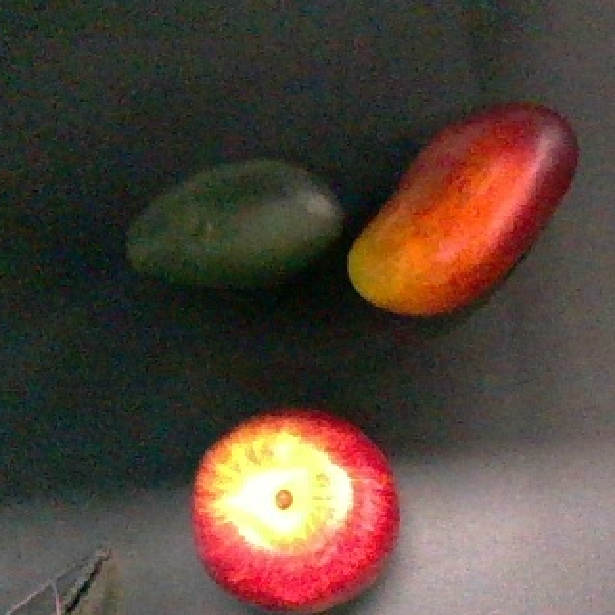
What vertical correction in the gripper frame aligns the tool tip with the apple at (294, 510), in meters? down: 0.099
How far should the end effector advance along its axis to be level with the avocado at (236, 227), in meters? 0.250
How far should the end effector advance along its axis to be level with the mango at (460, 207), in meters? 0.251
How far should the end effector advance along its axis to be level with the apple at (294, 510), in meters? 0.141
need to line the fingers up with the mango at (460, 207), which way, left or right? right
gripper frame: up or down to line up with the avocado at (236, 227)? down
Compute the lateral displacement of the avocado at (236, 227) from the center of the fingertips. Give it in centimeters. left: 6.7
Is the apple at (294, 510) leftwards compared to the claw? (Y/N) Y
